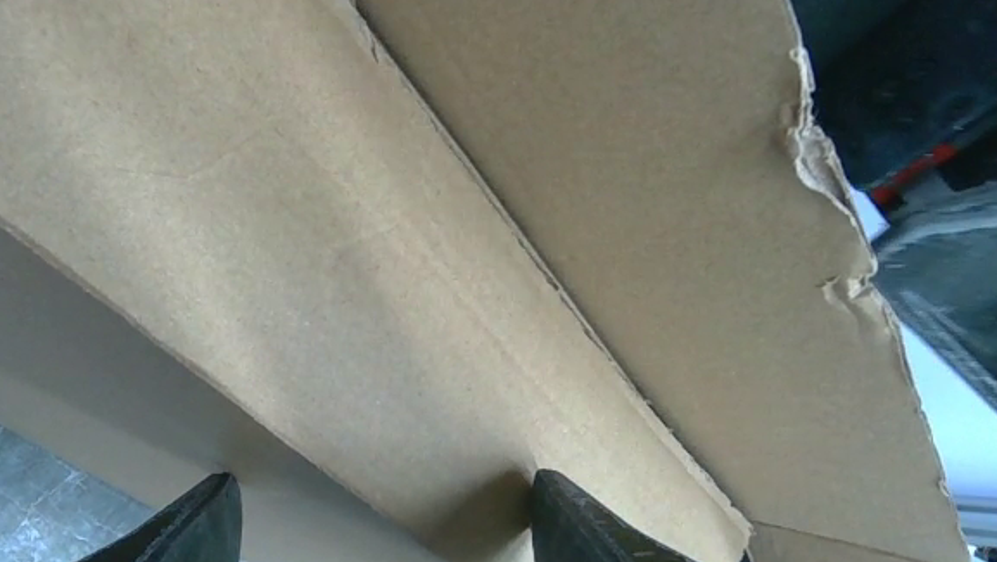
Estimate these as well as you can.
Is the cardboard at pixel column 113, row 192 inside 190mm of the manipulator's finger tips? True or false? True.
